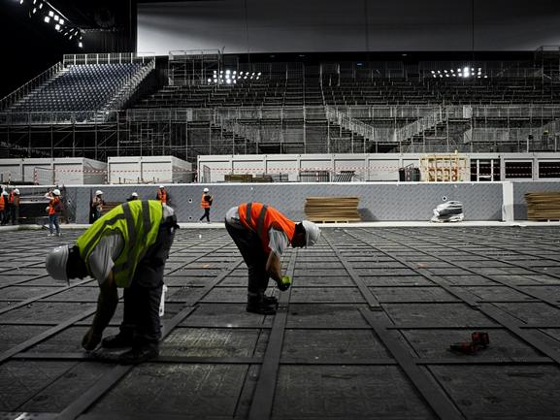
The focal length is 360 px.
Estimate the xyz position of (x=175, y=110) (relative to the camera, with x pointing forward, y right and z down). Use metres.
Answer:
(25.58, -7.41, -7.07)

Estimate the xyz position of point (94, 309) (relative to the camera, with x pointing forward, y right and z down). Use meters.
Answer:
(4.17, -2.13, 1.15)

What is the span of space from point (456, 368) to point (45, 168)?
87.2 feet

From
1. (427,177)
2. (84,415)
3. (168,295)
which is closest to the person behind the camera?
(84,415)

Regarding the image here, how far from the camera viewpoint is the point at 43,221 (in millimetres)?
18935

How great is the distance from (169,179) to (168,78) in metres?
18.0

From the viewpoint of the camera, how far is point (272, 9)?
33.4 meters

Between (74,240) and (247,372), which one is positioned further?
(74,240)

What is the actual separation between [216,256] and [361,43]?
3164 centimetres

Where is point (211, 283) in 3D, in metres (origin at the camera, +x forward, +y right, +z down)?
(5.41, -1.03, 1.11)

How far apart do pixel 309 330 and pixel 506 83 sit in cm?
3649

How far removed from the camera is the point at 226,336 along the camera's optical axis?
331 centimetres

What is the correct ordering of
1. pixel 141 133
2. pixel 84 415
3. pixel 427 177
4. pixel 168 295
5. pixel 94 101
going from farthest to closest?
pixel 94 101, pixel 141 133, pixel 427 177, pixel 168 295, pixel 84 415

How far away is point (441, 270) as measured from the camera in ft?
20.5

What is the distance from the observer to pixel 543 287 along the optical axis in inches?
195

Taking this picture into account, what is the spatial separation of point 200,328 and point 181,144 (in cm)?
2395

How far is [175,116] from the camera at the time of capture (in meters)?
25.5

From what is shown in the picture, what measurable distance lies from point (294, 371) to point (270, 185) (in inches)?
637

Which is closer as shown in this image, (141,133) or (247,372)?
(247,372)

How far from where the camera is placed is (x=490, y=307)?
13.2ft

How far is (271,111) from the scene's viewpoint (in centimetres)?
2549

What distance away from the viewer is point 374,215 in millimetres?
18442

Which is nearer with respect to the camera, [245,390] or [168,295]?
[245,390]
